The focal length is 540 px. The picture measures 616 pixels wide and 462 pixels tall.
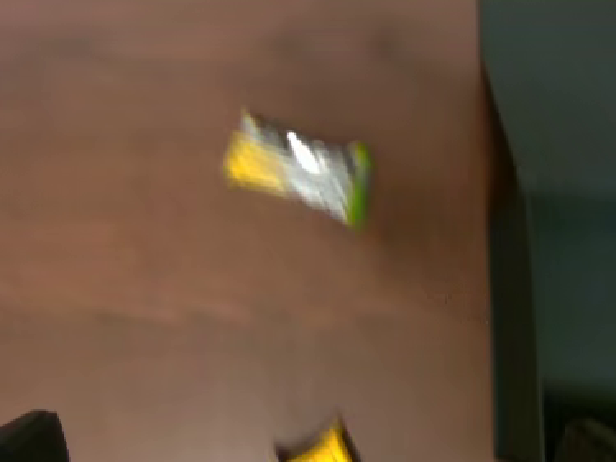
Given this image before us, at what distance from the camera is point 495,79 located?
0.47 metres

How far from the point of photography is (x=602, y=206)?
1.276 ft

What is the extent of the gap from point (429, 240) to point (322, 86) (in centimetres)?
16.7

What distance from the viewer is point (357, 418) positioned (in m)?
0.39

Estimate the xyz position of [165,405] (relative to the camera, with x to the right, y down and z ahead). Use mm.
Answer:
(-108, 131, 397)

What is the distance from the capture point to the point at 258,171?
42.6cm

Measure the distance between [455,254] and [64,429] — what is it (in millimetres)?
329

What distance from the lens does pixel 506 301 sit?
1.256 feet

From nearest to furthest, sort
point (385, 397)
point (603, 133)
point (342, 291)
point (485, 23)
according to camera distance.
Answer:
point (385, 397)
point (342, 291)
point (603, 133)
point (485, 23)

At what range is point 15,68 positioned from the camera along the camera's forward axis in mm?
499

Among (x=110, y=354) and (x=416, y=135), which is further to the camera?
(x=416, y=135)

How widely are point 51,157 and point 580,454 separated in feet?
1.57

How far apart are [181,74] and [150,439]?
31.2 cm

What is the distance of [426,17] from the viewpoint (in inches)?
19.47

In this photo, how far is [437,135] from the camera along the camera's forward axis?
456 mm

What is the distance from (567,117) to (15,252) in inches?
18.80

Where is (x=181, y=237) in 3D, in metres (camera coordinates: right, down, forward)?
(-0.104, 0.006, 0.438)

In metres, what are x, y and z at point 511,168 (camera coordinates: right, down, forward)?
(0.158, -0.048, 0.416)

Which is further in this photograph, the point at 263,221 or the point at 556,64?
the point at 556,64

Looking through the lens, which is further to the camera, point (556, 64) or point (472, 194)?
point (556, 64)

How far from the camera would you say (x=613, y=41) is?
1.561 feet

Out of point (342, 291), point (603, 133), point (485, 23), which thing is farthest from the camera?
point (485, 23)

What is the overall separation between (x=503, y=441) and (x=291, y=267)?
202 millimetres
